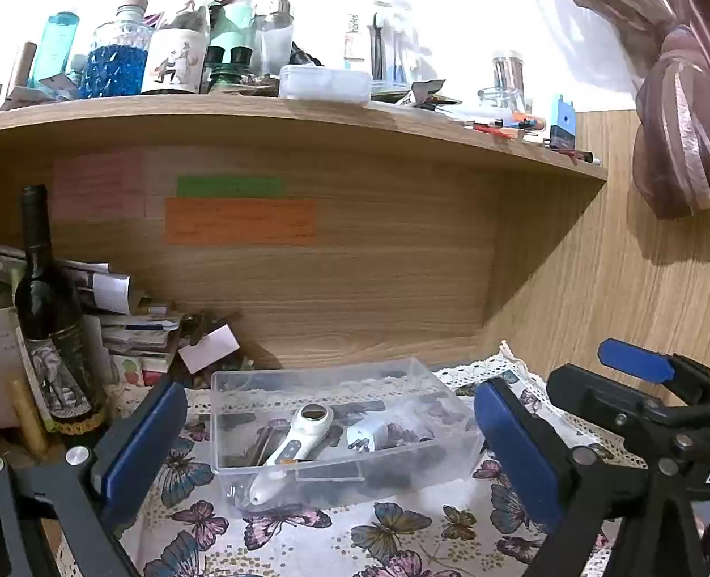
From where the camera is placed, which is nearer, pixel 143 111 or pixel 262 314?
pixel 143 111

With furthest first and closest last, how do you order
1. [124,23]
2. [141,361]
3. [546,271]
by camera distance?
[546,271]
[141,361]
[124,23]

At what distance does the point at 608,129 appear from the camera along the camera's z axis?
0.331 meters

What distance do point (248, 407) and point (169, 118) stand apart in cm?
33.7

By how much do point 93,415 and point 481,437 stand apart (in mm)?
394

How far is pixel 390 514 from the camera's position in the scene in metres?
0.280

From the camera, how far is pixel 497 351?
1.887ft

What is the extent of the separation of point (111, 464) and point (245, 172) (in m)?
0.417

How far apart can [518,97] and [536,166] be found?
0.115 metres

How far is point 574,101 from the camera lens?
41.4cm

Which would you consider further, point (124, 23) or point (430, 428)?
point (430, 428)

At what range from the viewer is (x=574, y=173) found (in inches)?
13.86

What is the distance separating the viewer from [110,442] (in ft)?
0.213

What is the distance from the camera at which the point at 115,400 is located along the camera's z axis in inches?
12.42

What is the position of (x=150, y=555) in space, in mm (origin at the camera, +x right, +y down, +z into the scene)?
(-162, 221, 184)

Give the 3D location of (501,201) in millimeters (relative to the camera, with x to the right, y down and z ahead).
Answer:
(257, -149, 555)

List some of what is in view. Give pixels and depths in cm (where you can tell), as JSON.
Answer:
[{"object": "clear plastic box", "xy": [450, 424]}, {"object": "wooden shelf", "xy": [275, 126]}, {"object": "butterfly cloth", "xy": [309, 557], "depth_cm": 22.4}, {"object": "dark wine bottle", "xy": [48, 313], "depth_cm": 21.7}, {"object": "white plug adapter", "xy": [365, 436], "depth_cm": 35.2}]

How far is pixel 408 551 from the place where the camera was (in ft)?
0.780
